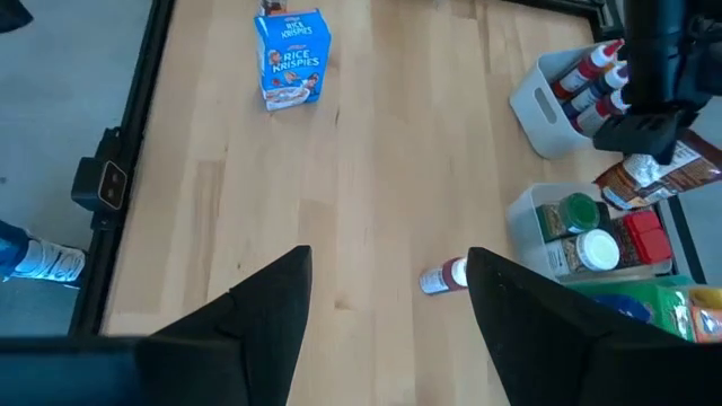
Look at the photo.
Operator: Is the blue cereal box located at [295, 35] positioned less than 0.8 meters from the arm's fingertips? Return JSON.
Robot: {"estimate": true}
